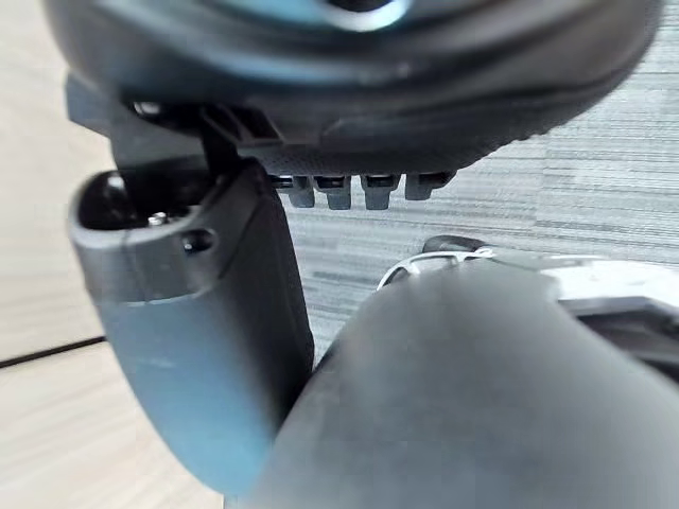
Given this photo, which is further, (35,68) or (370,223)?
(370,223)

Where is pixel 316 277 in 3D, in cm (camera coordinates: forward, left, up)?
(68.4, 6.3, -3.9)

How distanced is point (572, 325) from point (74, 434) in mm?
611

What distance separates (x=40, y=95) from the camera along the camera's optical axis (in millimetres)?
346

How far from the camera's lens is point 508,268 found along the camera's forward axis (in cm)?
11.7

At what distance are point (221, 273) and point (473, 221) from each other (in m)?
0.583

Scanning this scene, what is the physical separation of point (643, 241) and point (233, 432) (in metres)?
0.643

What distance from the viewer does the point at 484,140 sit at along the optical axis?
0.203 ft

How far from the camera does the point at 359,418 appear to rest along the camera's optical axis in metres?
0.061

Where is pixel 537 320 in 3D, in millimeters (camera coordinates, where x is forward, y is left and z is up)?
(75, -45, -14)

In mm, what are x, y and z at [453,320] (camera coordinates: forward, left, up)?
(80, -27, -15)

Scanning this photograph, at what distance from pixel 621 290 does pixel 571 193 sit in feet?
1.259

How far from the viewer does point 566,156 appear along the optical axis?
0.516 meters

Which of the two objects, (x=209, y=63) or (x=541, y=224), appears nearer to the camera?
(x=209, y=63)

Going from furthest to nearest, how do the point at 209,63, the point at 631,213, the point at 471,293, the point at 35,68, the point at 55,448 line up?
the point at 631,213 → the point at 55,448 → the point at 35,68 → the point at 471,293 → the point at 209,63

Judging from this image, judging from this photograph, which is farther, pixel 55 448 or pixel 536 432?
pixel 55 448

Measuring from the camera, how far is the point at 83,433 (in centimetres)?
45.0

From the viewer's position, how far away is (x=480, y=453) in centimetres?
5.1

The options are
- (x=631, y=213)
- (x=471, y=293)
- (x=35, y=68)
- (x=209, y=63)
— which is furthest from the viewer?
(x=631, y=213)

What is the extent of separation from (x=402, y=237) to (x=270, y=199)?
571 millimetres

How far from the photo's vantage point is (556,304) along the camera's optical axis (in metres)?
0.089

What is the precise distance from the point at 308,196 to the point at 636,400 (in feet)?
0.339

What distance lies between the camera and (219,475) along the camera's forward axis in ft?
0.230
